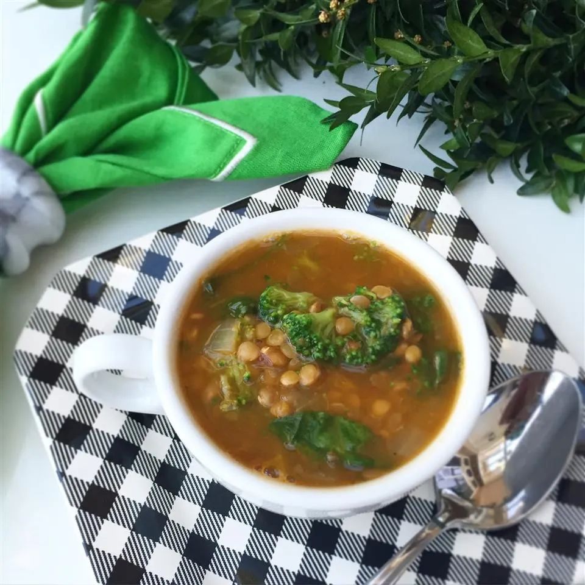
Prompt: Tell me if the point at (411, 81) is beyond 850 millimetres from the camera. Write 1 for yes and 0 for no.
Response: 0

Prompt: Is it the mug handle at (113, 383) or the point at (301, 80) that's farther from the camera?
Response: The point at (301, 80) is the farther one.

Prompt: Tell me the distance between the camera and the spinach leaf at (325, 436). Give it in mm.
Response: 349 millimetres, roughly.

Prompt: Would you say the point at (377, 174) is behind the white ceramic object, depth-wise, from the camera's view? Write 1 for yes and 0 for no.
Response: 1

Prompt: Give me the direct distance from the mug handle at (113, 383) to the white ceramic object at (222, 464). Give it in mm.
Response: I'd say 59 millimetres.

